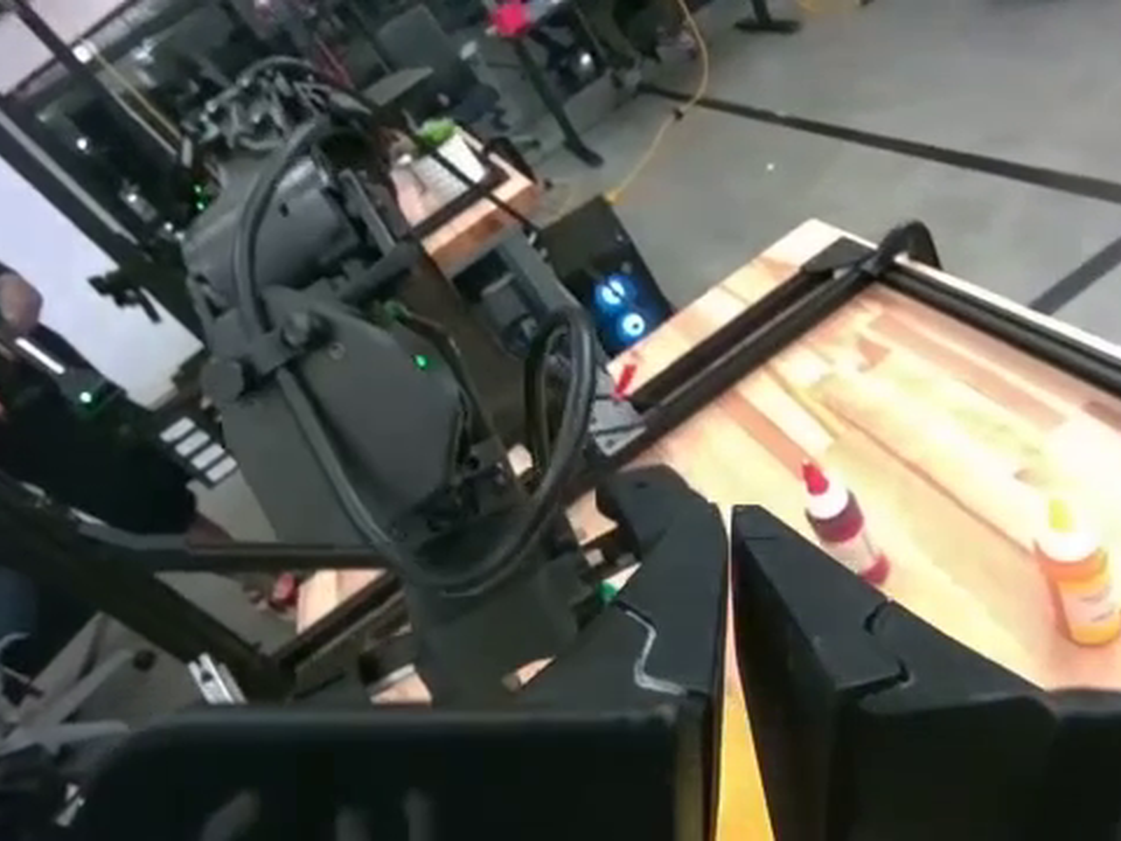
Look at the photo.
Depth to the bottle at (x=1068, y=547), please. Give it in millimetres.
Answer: 388 millimetres from the camera.
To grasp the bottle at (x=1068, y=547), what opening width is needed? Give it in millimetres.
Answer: I'd say 31 millimetres.
